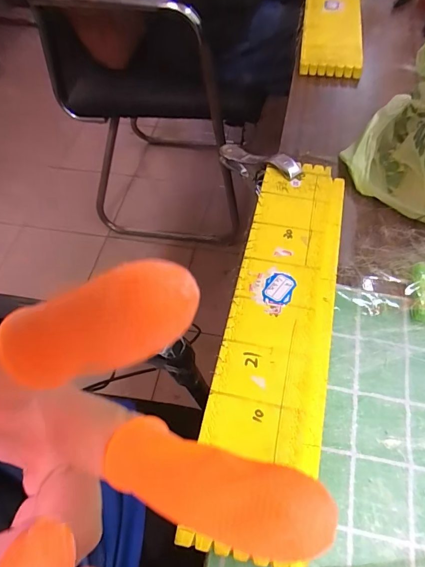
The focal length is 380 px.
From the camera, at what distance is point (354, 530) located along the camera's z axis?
0.222 m

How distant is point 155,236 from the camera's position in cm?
127.3

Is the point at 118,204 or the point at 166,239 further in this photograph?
the point at 118,204

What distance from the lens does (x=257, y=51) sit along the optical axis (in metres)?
0.848

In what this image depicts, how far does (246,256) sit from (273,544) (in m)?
0.267

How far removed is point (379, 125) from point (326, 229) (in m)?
0.151

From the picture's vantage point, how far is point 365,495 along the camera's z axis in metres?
0.233

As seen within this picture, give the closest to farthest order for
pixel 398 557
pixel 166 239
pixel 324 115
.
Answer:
pixel 398 557
pixel 324 115
pixel 166 239

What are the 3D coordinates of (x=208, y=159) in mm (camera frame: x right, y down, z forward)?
(-16, -428, 1401)

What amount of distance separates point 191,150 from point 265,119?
0.601 metres

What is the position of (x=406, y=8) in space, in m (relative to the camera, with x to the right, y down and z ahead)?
(0.308, -0.429, 0.658)

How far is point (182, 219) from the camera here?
1.455 metres

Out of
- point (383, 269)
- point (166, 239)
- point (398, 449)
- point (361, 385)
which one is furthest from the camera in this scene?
point (166, 239)

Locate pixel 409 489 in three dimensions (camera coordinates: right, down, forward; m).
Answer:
(0.132, 0.139, 0.234)

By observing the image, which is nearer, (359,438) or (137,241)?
(359,438)

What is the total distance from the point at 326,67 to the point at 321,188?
0.824 feet

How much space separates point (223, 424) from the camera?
0.241m

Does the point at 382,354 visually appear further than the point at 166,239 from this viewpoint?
No

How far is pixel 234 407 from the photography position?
0.248 metres

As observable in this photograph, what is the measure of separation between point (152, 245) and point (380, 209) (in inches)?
38.72

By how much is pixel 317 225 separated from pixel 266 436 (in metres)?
0.197

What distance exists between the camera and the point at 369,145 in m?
0.409

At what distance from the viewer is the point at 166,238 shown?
126.9 cm
